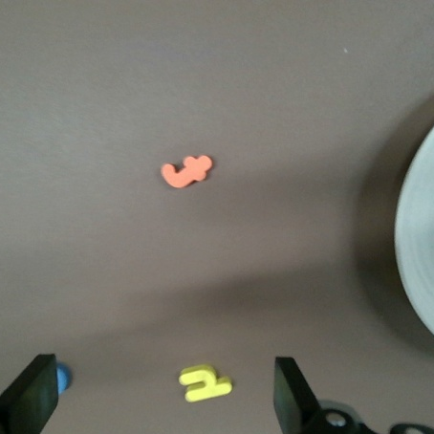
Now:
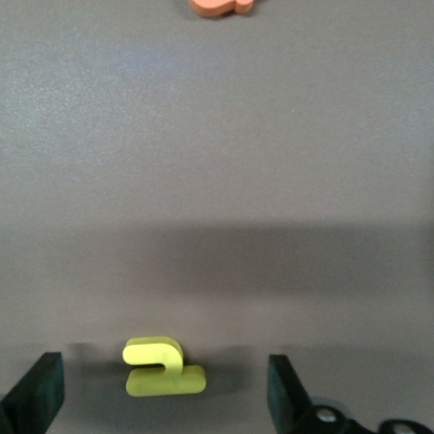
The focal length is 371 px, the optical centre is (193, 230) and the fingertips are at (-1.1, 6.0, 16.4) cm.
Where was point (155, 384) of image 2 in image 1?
[201, 393]
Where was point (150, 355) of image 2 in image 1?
[196, 377]
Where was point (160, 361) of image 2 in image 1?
[202, 379]
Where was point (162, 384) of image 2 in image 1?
[206, 392]
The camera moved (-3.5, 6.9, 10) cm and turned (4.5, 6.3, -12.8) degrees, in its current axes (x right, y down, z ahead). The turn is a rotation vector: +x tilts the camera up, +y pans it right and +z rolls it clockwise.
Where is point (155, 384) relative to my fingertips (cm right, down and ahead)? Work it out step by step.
Same point in image 1: (201, 393)
Lens distortion: small
Without the rotation = (201, 393) rotated by (-4.5, -6.3, 12.8) degrees = (118, 424)
Shift in y = 424 - 384 = 40 px
Pixels from centre = 424 - 230 = 194 px
Depth = (focal length * move down - pixels from centre * move ahead) / shift = (371 * 6.9 - 194 * 10) / 40 = (2559.9 - 1940) / 40 = 619.9 / 40 = 15.5 cm
Right of the camera = (x - centre x) * depth / focal length = (155 - 193) * 15.5 / 371 = -1.6 cm
Down from the camera = (y - centre y) * depth / focal length = (384 - 230) * 15.5 / 371 = 6.4 cm
From the fingertips = (right, down, depth) - fingertips = (-1.6, 6.4, 15.5) - (-1.1, 6.0, 16.4) = (-0.5, 0.4, -0.9) cm
If I closed now, would that point be between the fingertips? yes
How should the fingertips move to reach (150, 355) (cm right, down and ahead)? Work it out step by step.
Same point in image 1: (196, 377)
Lens distortion: small
Without the rotation = (196, 377) rotated by (-4.5, -6.3, 12.8) degrees = (117, 406)
Shift in y = 406 - 355 = 51 px
Pixels from centre = 406 - 230 = 176 px
Depth = (focal length * move down - pixels from centre * move ahead) / shift = (371 * 6.9 - 176 * 10) / 51 = (2559.9 - 1760) / 51 = 799.9 / 51 = 15.7 cm
Right of the camera = (x - centre x) * depth / focal length = (150 - 193) * 15.7 / 371 = -1.8 cm
Down from the camera = (y - centre y) * depth / focal length = (355 - 230) * 15.7 / 371 = 5.3 cm
From the fingertips = (right, down, depth) - fingertips = (-1.8, 5.3, 15.7) - (-1.1, 6.0, 16.4) = (-0.7, -0.7, -0.7) cm
If I closed now, would that point be between the fingertips? yes
